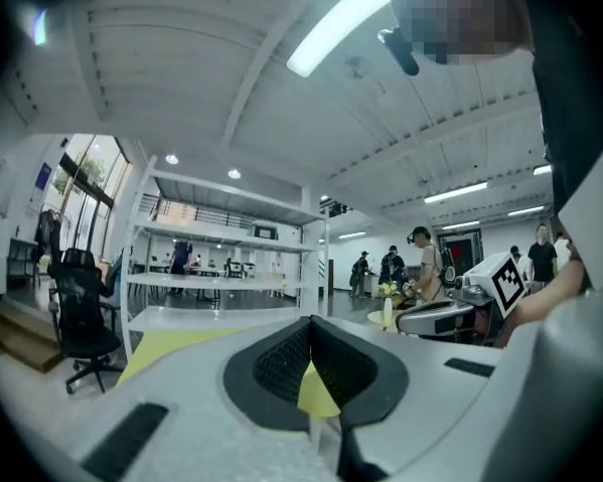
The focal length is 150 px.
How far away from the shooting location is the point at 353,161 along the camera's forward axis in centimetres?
229.8

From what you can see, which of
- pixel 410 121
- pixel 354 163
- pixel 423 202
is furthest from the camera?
pixel 423 202

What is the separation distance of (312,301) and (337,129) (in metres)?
2.442

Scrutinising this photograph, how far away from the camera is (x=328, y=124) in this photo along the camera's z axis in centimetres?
163.3

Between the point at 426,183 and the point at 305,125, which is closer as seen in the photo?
the point at 305,125

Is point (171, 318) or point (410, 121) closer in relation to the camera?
point (171, 318)

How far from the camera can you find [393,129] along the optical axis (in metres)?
1.533

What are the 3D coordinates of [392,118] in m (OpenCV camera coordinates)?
(1.081, -1.490, 1.375)

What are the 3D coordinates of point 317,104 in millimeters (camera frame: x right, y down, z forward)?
(170, -1531, 1361)

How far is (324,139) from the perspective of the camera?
189.4cm

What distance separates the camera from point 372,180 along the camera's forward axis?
2773mm

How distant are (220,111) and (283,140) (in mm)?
913

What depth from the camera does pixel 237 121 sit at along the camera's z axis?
1401 millimetres

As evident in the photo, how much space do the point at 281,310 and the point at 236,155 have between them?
2270 mm

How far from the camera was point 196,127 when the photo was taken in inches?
62.04

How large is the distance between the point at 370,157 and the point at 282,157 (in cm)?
141.4

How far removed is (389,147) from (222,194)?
2290mm

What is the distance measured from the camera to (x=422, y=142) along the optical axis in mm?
1431

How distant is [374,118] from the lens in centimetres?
143.6

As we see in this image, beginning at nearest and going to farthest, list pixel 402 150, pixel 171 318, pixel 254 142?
pixel 171 318 → pixel 402 150 → pixel 254 142

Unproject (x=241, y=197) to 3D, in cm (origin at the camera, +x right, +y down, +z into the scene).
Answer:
(-61.8, -44.3, 147.7)

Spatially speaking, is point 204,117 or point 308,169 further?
point 308,169

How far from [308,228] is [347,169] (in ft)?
4.197
